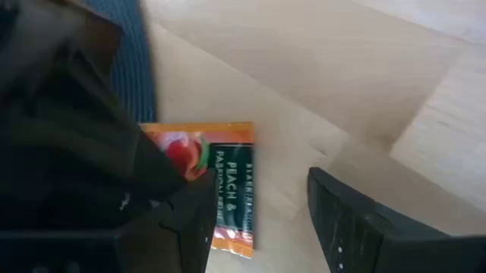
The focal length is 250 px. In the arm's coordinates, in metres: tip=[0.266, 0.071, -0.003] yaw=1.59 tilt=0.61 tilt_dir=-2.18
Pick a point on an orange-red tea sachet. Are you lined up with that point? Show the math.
Orange-red tea sachet: pixel (228, 190)
Where the gripper would land if lowered vertically: (271, 175)
Offset right in the picture ≈ -0.021 m
Offset up in the picture ≈ -0.009 m
Picture right, in the arm's axes = (cos(yaw), sin(yaw)) = (cos(1.59), sin(1.59)) = (-0.019, 1.000)
Picture up, in the arm's axes = (-sin(yaw), cos(yaw)) = (-1.000, -0.019)
Move = offset right × picture right + offset up × picture up = -0.021 × (-0.019, 1.000) + (-0.009) × (-1.000, -0.019) = (0.009, -0.021) m
New position = tip + move = (0.266, 0.071) + (0.009, -0.021) = (0.275, 0.050) m
Distance to move = √(0.009² + (-0.021)²) = 0.023 m
Lined up (within 0.02 m)? 0.023 ≥ 0.02, so no
